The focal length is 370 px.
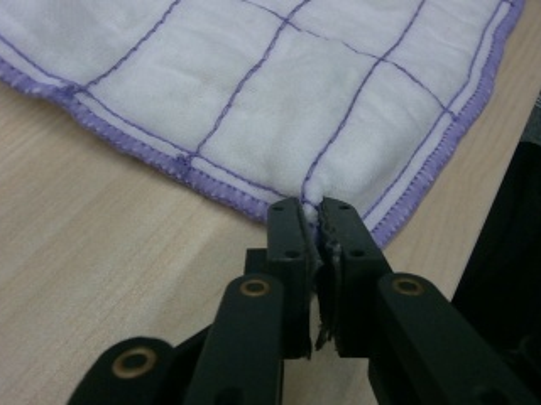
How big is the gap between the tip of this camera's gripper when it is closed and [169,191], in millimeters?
46

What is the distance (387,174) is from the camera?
13.3 cm

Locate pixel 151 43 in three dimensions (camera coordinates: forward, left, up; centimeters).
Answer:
(14.4, 4.6, 6.2)

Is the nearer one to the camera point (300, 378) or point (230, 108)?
point (300, 378)

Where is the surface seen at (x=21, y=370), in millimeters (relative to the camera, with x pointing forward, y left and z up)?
(91, 62, -42)

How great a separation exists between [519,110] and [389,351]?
0.477 ft

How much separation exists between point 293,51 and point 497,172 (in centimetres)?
9.6

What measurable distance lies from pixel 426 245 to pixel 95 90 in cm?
12.8

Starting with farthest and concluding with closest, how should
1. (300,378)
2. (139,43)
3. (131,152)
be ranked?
(139,43)
(131,152)
(300,378)

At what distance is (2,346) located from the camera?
93 mm

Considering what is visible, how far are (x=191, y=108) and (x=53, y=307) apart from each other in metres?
0.077

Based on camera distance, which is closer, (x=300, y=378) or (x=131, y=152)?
(x=300, y=378)

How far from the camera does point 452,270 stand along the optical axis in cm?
12.1

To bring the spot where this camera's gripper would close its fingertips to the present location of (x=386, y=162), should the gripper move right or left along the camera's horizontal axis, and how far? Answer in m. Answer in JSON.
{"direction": "right", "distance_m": 0.030}

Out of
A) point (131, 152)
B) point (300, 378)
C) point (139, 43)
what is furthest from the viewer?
point (139, 43)

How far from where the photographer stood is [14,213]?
0.108 metres

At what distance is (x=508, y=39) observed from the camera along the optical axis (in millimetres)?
178

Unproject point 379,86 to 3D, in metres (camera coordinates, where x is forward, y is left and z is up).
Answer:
(0.148, -0.044, 0.047)

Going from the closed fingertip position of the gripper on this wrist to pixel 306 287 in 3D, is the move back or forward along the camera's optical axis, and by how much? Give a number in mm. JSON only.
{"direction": "back", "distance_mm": 36}

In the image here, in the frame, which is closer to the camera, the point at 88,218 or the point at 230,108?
the point at 88,218

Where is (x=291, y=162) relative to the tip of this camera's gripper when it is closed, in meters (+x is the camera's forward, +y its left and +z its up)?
(0.000, 0.006, 0.020)

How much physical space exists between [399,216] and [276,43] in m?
0.091

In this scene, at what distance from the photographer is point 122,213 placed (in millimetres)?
112

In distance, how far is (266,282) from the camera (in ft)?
0.234

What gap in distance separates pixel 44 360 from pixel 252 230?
0.202 ft

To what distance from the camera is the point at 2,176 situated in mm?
113

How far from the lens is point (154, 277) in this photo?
0.105 m
